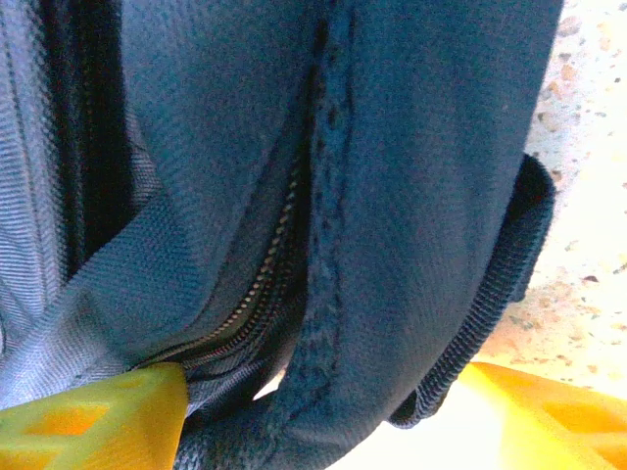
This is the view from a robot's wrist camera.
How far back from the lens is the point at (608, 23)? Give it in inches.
2.7 inches
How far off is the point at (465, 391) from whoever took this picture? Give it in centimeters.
8.8 centimeters
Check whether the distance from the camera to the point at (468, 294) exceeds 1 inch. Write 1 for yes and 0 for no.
1
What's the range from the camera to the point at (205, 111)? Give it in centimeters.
6.2 centimeters
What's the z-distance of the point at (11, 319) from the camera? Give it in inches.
4.0 inches
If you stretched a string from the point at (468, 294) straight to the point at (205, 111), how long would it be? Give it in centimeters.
5.2 centimeters
